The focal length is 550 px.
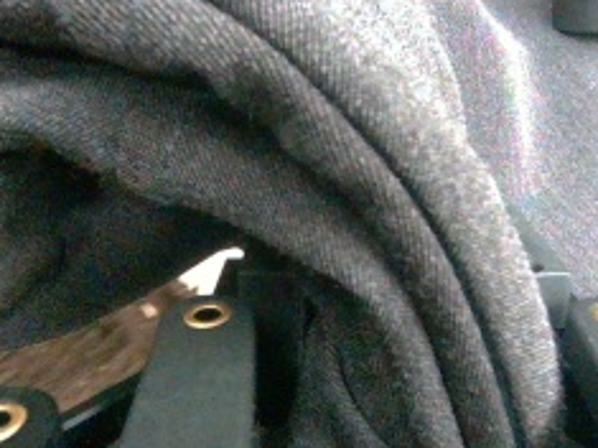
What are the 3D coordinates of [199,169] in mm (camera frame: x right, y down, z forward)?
(-12, -6, 66)

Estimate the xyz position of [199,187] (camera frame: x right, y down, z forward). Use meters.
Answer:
(-0.012, -0.004, 0.066)

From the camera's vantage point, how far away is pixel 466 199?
2.46 inches

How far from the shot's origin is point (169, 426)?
2.22 inches

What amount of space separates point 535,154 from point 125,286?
0.10 m

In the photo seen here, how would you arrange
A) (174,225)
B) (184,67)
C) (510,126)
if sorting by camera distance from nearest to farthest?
(184,67), (174,225), (510,126)

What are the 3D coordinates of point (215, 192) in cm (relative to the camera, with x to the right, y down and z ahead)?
(-1.0, -0.4, 6.6)

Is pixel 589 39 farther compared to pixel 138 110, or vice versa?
pixel 589 39

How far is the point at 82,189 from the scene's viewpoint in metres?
0.08

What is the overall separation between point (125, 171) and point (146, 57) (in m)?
0.01

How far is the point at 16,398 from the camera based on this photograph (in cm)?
6.3

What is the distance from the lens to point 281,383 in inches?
3.05

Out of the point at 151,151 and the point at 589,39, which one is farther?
the point at 589,39

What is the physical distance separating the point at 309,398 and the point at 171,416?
2.3cm

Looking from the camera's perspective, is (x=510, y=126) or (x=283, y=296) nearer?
(x=283, y=296)

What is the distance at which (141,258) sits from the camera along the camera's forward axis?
0.09m

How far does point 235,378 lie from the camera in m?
0.06

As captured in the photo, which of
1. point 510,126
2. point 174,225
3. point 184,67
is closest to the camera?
point 184,67

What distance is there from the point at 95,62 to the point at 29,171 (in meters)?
0.02

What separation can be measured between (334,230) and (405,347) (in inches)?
0.63

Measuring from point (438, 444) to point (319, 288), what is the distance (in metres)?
0.02

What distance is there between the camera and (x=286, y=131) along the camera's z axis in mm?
61

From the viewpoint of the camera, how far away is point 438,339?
64 mm
